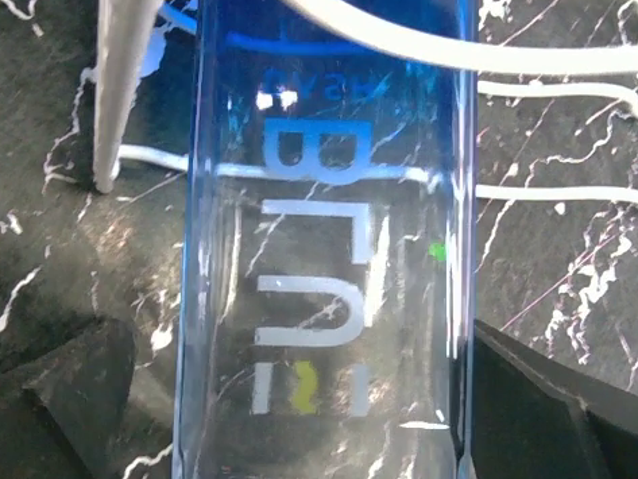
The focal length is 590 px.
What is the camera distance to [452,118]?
123mm

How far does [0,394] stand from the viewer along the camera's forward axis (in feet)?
0.301

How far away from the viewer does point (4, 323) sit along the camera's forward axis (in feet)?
0.515

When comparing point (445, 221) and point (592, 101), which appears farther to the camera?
point (592, 101)

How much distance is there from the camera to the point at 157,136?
17.6 centimetres

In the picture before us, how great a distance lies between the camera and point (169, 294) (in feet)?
0.575

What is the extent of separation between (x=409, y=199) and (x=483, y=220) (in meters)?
0.110

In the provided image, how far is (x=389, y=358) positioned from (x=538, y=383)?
0.030 m

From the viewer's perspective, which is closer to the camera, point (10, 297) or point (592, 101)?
point (10, 297)

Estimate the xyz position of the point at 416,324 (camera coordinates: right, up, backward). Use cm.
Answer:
(1.9, -1.7, -11.8)

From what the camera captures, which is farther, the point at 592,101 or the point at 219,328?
the point at 592,101

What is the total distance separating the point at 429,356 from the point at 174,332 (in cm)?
8.7

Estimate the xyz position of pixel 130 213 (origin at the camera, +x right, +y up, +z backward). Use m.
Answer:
(-0.056, 0.008, -0.172)

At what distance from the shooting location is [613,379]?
9.47 inches

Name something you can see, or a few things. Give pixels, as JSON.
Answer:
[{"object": "blue square glass bottle", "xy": [327, 263]}]

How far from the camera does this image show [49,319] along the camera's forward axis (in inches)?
6.36

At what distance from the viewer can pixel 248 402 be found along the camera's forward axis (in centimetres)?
11.3

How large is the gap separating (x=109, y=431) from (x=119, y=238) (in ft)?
0.200
